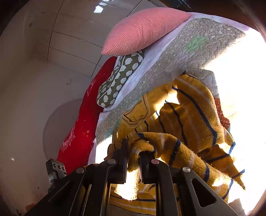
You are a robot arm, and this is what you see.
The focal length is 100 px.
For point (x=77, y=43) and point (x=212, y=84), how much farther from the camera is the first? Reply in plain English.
133.6 cm behind.

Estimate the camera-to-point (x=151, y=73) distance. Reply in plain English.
35.9 cm.

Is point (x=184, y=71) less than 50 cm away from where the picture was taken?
yes

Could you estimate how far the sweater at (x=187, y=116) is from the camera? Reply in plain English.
14.8 cm, roughly.

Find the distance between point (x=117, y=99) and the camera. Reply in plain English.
59.0 cm, roughly.

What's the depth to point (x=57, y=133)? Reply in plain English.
Close to 132.1 cm.

